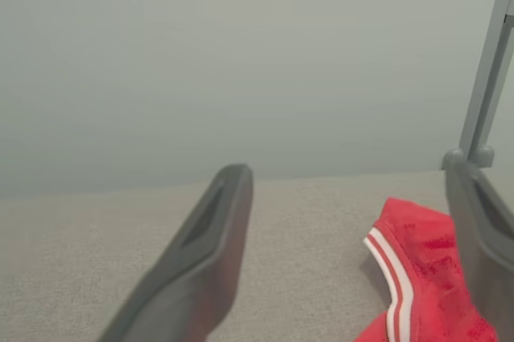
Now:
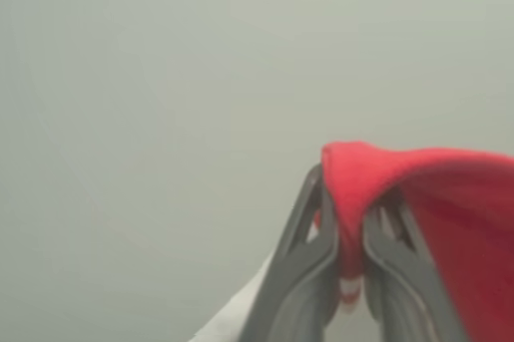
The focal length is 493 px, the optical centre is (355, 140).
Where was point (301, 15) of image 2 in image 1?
out of view
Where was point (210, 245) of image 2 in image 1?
[103, 4]
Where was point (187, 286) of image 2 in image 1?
[75, 53]
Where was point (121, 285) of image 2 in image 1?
out of view
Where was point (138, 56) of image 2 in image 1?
out of view
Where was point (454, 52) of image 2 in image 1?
out of view
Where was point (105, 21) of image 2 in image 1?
out of view
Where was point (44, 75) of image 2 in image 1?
out of view
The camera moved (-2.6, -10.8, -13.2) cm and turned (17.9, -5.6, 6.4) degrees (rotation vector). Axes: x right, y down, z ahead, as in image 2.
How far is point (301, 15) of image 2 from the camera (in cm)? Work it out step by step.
In image 1: out of view, so can't triangulate
Estimated depth ≈ 77.9 cm
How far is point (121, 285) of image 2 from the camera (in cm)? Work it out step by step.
In image 1: out of view, so can't triangulate
Estimated depth ≈ 76.5 cm
